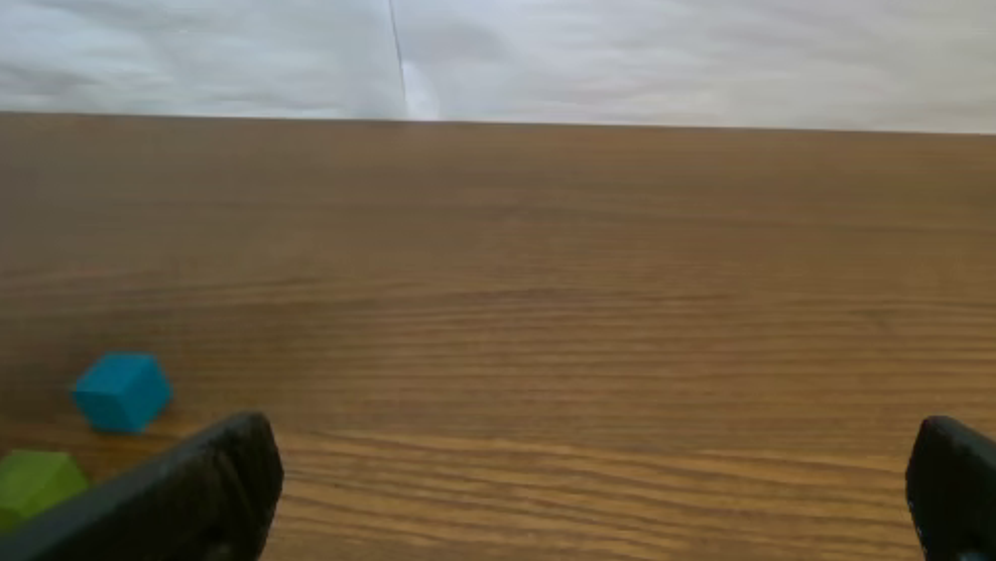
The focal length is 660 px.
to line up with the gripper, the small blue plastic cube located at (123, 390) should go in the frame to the right.
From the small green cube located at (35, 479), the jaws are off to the right as seen in the photo.
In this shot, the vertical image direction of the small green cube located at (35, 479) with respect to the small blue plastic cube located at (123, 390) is down.
